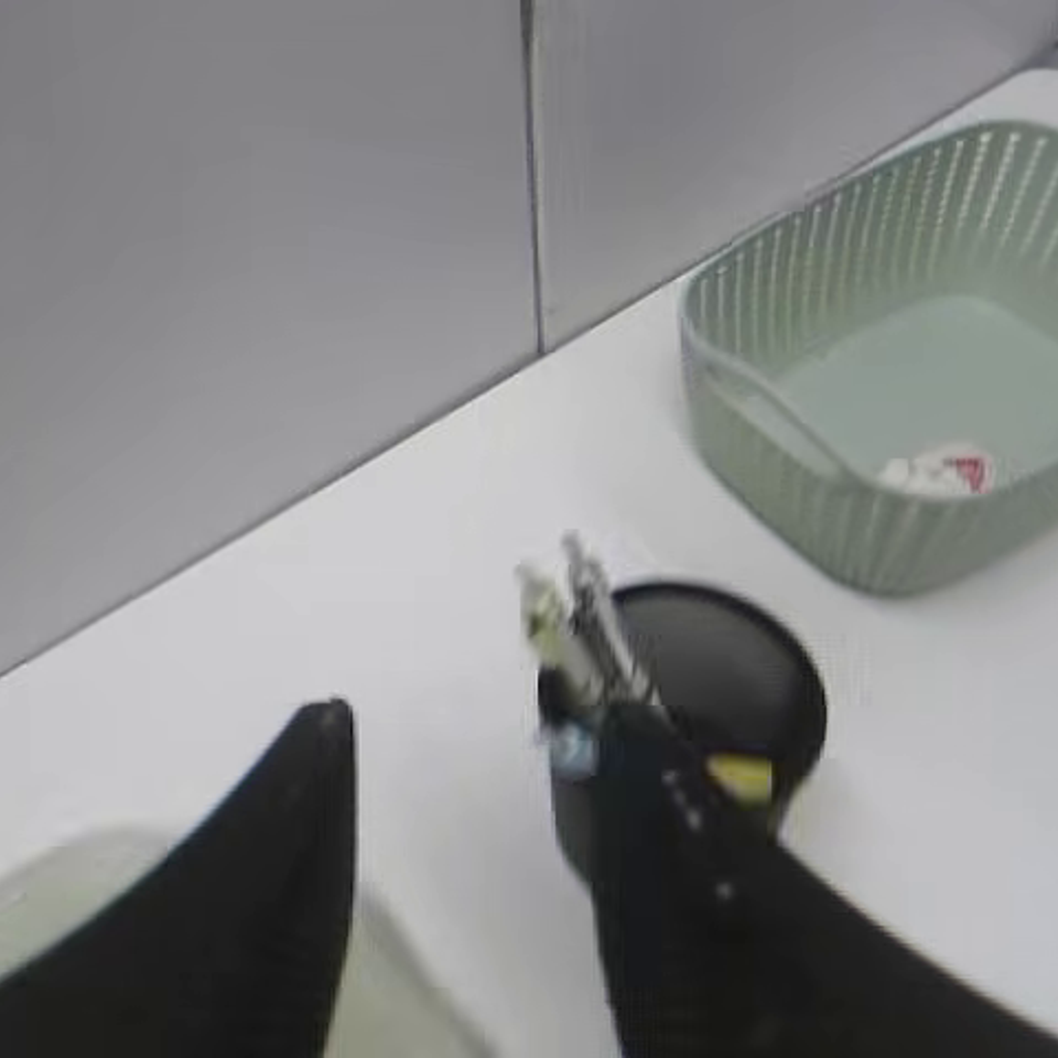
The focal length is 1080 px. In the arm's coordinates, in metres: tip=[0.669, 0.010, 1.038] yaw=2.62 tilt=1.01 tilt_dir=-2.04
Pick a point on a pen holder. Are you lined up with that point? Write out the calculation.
Pen holder: pixel (717, 682)
Spot straight below the gripper: below the picture
Offset right in the picture ≈ 0.064 m
Offset up in the picture ≈ 0.108 m
Picture right, in the arm's axes = (cos(yaw), sin(yaw)) = (cos(2.62), sin(2.62)) = (-0.867, 0.498)
Picture up, in the arm's axes = (-sin(yaw), cos(yaw)) = (-0.498, -0.867)
Move = offset right · picture right + offset up · picture up = 0.064 · (-0.867, 0.498) + 0.108 · (-0.498, -0.867) = (-0.109, -0.062) m
New position = tip + move = (0.669, 0.010) + (-0.109, -0.062) = (0.560, -0.052) m
Length of the move = √((-0.109)² + (-0.062)²) = 0.125 m
Lined up (within 0.02 m)? 0.125 ≥ 0.02, so no
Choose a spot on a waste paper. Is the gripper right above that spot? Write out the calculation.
Waste paper: pixel (935, 468)
Spot straight below the gripper: below the picture
Offset right in the picture ≈ 0.172 m
Offset up in the picture ≈ 0.228 m
Picture right, in the arm's axes = (cos(yaw), sin(yaw)) = (cos(2.62), sin(2.62)) = (-0.867, 0.498)
Picture up, in the arm's axes = (-sin(yaw), cos(yaw)) = (-0.498, -0.867)
Move = offset right · picture right + offset up · picture up = 0.172 · (-0.867, 0.498) + 0.228 · (-0.498, -0.867) = (-0.263, -0.112) m
New position = tip + move = (0.669, 0.010) + (-0.263, -0.112) = (0.406, -0.102) m
Length of the move = √((-0.263)² + (-0.112)²) = 0.286 m
Lined up (within 0.02 m)? 0.286 ≥ 0.02, so no
